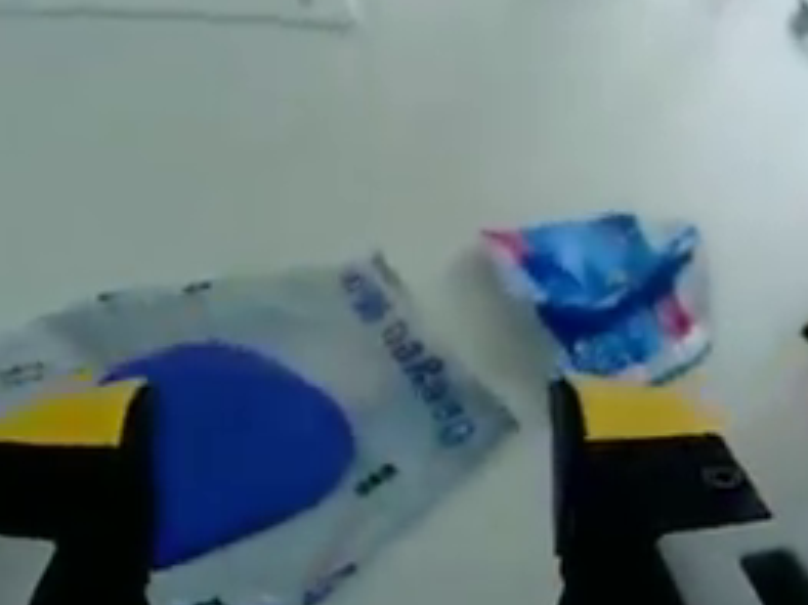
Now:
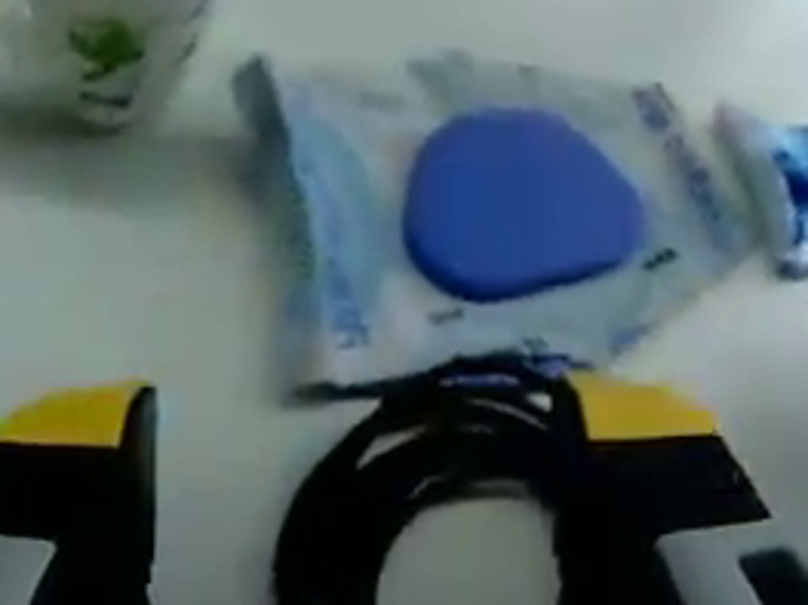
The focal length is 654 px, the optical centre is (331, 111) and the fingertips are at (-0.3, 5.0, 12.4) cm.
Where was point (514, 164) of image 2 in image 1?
[175, 414]
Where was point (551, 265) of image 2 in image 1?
[233, 517]
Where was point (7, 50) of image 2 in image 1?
out of view
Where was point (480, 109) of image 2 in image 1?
[138, 355]
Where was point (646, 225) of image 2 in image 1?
[357, 442]
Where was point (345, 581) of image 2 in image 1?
out of view
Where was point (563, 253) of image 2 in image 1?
[248, 499]
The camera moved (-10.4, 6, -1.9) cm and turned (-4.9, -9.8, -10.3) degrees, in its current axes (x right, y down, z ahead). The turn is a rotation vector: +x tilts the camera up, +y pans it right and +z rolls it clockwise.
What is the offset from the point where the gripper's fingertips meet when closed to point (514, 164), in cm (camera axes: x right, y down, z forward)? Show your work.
In image 1: (175, 414)
Lens distortion: too large to triangulate
Estimated depth: about 24.3 cm
Right of the camera: about 7.0 cm
Down from the camera: about 2.0 cm
Offset = (right, down, depth) - fingertips = (7.0, 2.0, 24.3) - (-0.3, 5.0, 12.4) = (7.3, -3.0, 11.9) cm
Is that point where the fingertips would close? no
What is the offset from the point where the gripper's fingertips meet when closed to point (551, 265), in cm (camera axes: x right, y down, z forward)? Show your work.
In image 1: (233, 517)
Lens distortion: too large to triangulate
Estimated depth: about 21.9 cm
Right of the camera: about 7.8 cm
Down from the camera: about 5.5 cm
Offset = (right, down, depth) - fingertips = (7.8, 5.5, 21.9) - (-0.3, 5.0, 12.4) = (8.1, 0.5, 9.5) cm
Is that point where the fingertips would close? no
